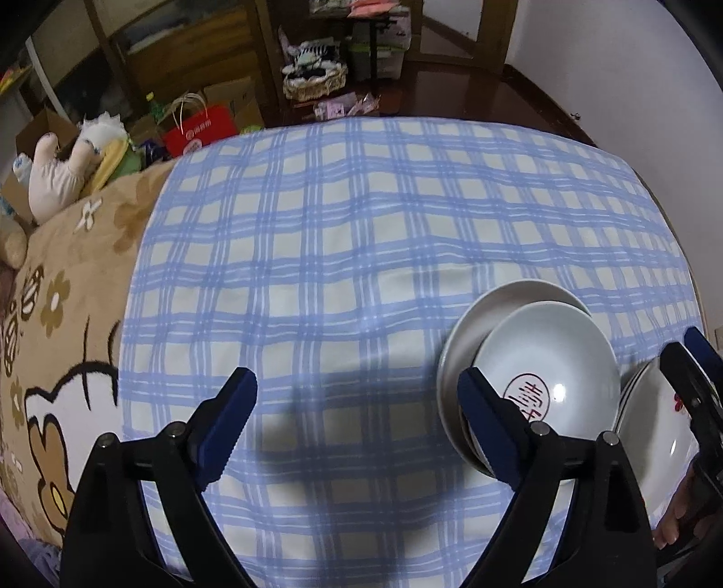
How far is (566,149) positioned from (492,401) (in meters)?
0.44

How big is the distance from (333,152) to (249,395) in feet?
0.92

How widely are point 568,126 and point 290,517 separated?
1889 mm

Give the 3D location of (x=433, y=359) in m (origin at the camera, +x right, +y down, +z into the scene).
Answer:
(0.058, 0.049, 0.204)

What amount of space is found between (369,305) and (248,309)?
10.6cm

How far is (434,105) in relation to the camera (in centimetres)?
108.6

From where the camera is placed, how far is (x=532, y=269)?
0.719 ft

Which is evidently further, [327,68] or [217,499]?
[327,68]

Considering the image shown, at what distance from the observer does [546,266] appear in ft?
0.74

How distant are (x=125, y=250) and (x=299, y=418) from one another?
30.9cm

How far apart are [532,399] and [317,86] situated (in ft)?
3.87

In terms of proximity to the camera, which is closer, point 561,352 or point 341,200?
point 561,352

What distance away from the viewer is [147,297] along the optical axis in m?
0.23

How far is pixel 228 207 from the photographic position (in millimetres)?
278

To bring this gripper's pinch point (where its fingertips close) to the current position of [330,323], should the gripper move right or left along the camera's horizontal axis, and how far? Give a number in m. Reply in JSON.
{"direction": "left", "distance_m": 0.022}

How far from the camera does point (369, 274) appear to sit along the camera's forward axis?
0.768ft

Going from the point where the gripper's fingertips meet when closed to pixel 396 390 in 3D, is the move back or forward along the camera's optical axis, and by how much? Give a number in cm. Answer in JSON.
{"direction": "forward", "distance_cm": 6.5}

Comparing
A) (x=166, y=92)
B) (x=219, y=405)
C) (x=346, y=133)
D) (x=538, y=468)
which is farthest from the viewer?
(x=166, y=92)

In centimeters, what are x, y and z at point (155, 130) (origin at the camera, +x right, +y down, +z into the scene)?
(-69.4, -56.0, 63.8)

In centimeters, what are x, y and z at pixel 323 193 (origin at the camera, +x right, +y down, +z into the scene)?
(-3.6, -10.4, 27.5)

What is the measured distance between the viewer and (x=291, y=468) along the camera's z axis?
17.4cm

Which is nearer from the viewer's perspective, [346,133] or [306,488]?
[306,488]

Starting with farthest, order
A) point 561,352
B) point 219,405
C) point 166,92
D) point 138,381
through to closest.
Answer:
point 166,92 > point 138,381 > point 561,352 > point 219,405

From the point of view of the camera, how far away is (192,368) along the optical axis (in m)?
0.20

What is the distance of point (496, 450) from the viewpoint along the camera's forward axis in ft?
0.24

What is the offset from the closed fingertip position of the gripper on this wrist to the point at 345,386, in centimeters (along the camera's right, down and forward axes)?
(-0.9, 3.2, 6.7)

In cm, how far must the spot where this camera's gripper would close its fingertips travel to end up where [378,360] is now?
7.6
